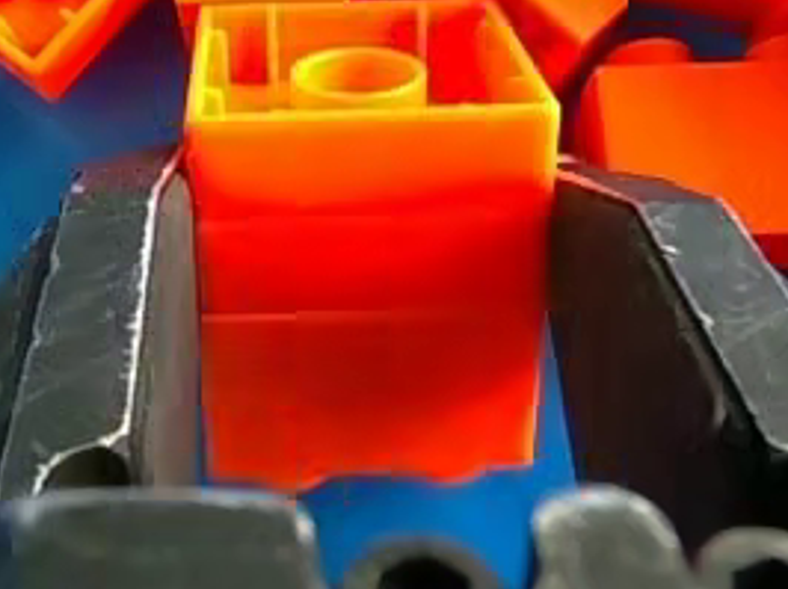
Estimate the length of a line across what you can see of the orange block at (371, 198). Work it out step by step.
Physical span ≈ 4.5 cm
Opposite edges: (371, 1), (371, 475)
Span in the image = 475 − 1 = 474 px
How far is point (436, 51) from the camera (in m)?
0.112
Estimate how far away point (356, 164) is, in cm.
9.6
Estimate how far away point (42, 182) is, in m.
0.140
